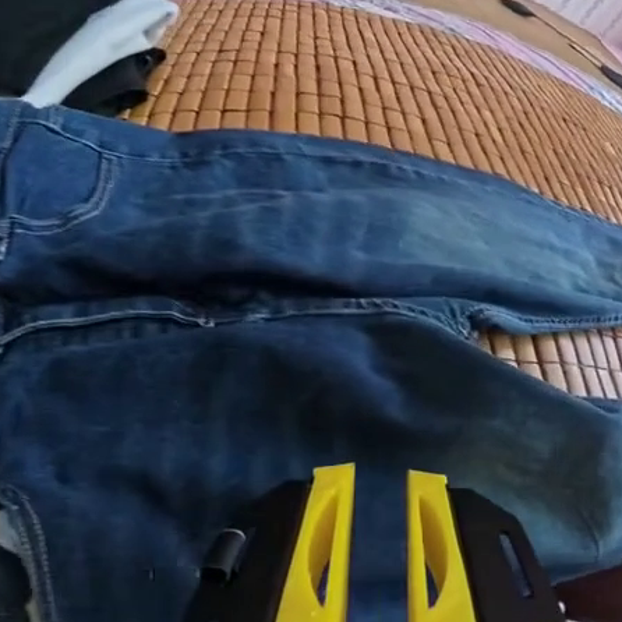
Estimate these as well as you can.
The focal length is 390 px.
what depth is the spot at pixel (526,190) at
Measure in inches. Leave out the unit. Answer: 16.2
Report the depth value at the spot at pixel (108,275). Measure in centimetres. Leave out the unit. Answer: 24.4
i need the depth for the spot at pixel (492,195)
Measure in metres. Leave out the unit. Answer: 0.375
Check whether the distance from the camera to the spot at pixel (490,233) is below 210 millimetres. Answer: no
